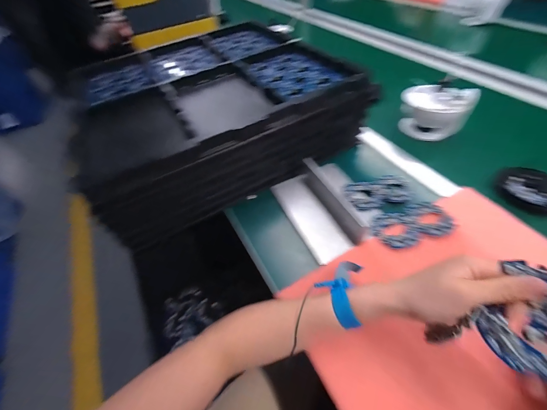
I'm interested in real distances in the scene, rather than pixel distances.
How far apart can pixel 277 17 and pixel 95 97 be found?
1494 millimetres

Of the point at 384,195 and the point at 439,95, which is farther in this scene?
the point at 439,95

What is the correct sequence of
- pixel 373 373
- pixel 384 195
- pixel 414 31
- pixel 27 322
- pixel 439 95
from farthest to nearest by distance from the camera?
1. pixel 414 31
2. pixel 27 322
3. pixel 439 95
4. pixel 384 195
5. pixel 373 373

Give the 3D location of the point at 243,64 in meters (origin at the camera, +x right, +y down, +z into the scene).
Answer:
(-0.066, -0.313, 0.541)

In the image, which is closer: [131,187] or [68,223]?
[131,187]

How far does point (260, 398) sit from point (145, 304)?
49.3 cm

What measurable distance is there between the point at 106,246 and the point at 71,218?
1.026ft

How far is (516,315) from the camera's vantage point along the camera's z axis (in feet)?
0.669

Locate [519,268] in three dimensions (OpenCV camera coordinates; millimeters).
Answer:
(210, 54, 206)

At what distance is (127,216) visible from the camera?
1.244 ft

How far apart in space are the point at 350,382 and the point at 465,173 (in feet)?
1.720

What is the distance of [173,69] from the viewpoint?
0.592 metres

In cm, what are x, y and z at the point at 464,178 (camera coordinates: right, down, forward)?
(43.9, -6.0, 55.8)

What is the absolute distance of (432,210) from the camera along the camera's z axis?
40.1 centimetres

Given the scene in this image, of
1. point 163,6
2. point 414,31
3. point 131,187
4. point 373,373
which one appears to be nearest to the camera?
point 373,373

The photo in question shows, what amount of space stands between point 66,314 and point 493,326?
1.743 metres

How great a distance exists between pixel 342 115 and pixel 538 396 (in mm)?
452

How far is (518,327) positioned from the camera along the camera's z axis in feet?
0.658

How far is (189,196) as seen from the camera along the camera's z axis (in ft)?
1.343

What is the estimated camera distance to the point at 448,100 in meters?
0.495

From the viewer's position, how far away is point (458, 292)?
0.209 m

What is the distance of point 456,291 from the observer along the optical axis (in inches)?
8.26

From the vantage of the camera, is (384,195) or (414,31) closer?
(384,195)
